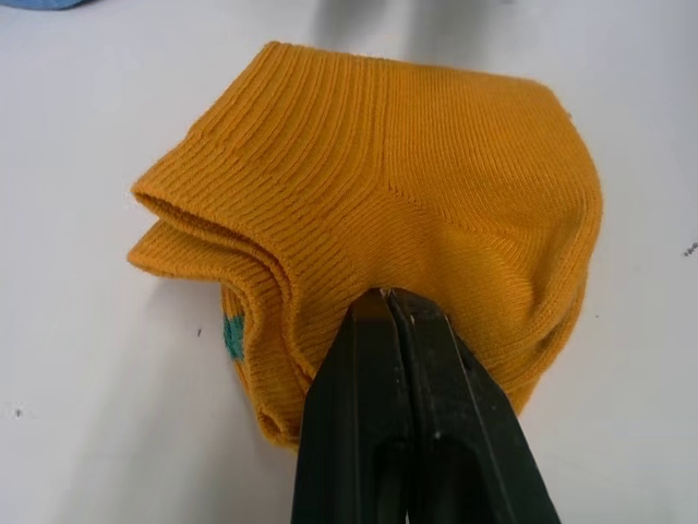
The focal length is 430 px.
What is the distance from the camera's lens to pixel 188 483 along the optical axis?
93 millimetres

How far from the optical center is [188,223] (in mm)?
84

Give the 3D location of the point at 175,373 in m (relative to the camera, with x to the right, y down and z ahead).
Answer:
(-0.041, 0.027, 0.103)

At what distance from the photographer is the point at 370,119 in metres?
0.112

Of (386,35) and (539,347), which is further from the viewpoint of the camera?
(386,35)

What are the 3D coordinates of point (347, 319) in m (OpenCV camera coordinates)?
(0.000, 0.011, 0.081)

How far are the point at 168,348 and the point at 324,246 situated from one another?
4.9 centimetres

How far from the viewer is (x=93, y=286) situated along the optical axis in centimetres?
11.5

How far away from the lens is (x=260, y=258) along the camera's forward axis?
0.276ft

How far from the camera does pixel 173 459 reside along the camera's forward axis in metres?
0.095

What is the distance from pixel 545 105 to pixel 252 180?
0.269 feet

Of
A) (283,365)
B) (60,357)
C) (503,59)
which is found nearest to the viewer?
(283,365)

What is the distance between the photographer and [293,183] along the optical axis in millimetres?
94

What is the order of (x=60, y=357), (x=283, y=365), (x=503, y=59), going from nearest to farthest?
1. (x=283, y=365)
2. (x=60, y=357)
3. (x=503, y=59)

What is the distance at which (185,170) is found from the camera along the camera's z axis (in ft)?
0.279

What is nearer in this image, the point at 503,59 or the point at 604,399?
the point at 604,399

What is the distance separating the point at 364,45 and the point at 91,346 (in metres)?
0.133

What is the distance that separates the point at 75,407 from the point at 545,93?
0.145 meters

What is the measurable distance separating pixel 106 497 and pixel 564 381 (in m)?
0.104

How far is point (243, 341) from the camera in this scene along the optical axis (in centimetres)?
8.7

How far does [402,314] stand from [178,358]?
0.058m

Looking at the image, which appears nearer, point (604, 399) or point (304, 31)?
point (604, 399)

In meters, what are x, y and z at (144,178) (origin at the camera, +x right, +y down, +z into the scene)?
(-0.038, -0.015, 0.082)
